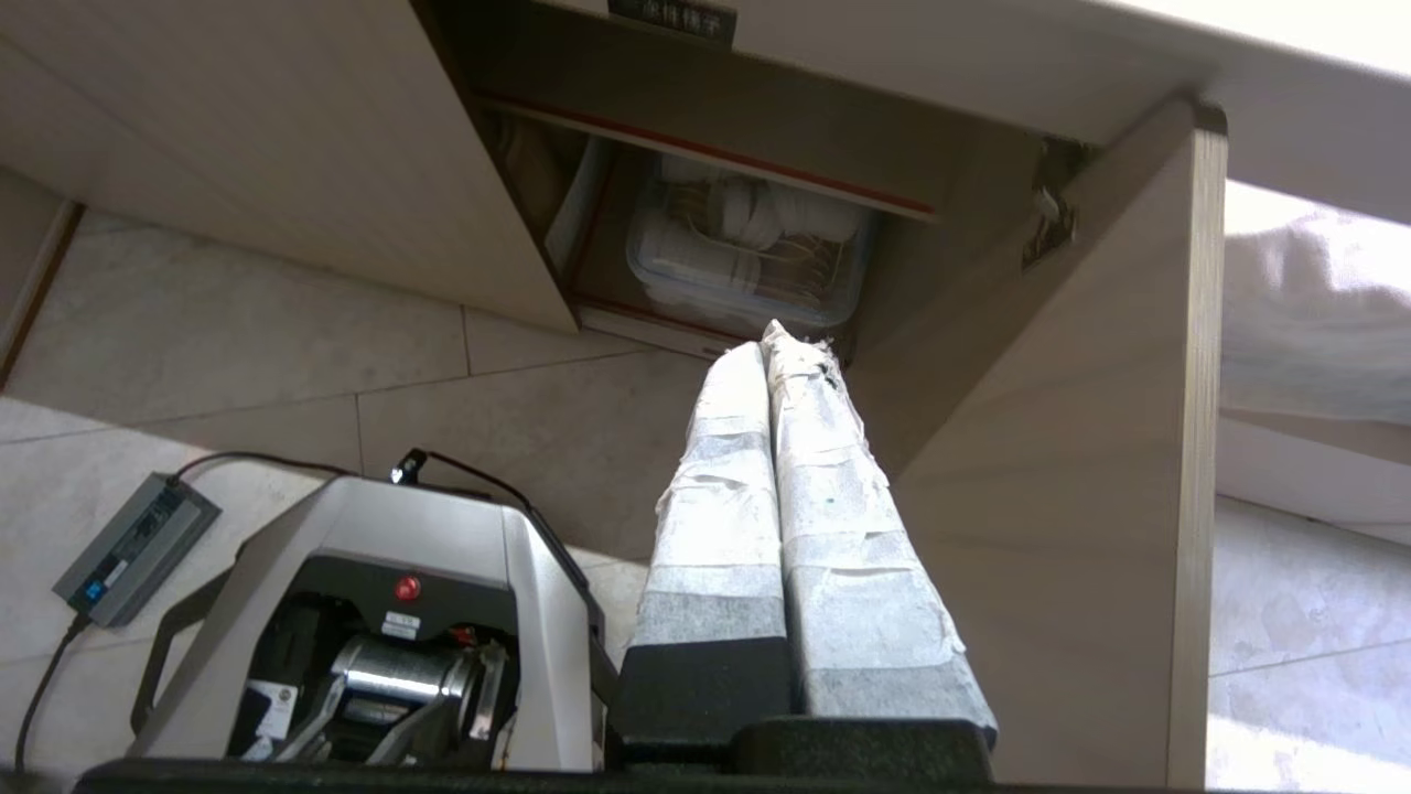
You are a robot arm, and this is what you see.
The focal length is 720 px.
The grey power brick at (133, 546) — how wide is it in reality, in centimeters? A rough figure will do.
About 11 centimeters.
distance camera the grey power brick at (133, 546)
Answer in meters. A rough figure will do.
Its depth is about 1.05 meters.
